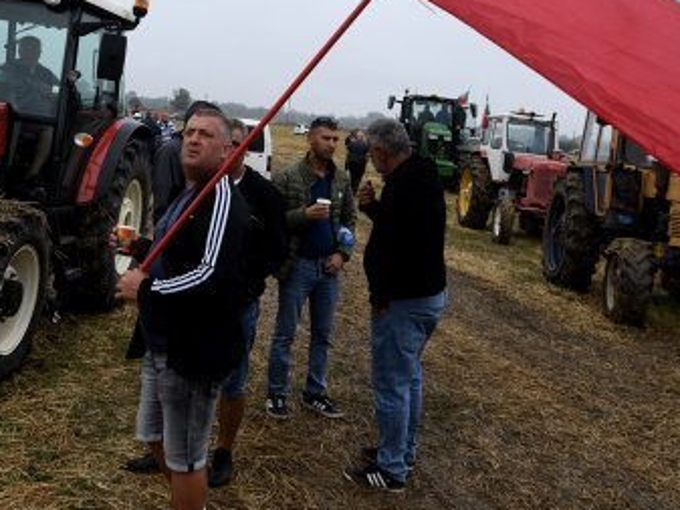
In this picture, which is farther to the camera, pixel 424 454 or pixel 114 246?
pixel 114 246

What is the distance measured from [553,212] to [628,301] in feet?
9.30

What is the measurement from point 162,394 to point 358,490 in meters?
1.55

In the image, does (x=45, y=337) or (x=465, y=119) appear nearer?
(x=45, y=337)

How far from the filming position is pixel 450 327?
24.6 feet

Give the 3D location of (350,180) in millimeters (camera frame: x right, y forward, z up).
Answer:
(36, 5176, 514)

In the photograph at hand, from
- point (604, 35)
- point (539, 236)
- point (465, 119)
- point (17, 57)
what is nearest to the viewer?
point (604, 35)

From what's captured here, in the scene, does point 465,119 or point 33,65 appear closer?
point 33,65

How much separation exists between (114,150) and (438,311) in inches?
112

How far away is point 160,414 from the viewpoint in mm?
3281

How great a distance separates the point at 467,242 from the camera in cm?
1300

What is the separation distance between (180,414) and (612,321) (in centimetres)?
632

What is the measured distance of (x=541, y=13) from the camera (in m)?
2.66

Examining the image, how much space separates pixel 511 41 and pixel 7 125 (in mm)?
3747

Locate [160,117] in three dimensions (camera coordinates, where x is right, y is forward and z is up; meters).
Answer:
(-2.03, 8.52, 1.55)

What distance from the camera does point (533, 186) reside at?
13078 millimetres

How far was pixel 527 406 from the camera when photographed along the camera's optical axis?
5.69 metres

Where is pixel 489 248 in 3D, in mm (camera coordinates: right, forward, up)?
(2182, 12716, 206)

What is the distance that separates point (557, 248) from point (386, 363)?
22.6ft

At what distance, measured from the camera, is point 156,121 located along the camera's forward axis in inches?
282

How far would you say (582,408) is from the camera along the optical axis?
5.81m

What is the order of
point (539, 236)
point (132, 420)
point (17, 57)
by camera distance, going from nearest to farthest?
point (132, 420)
point (17, 57)
point (539, 236)

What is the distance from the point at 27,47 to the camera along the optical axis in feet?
17.2
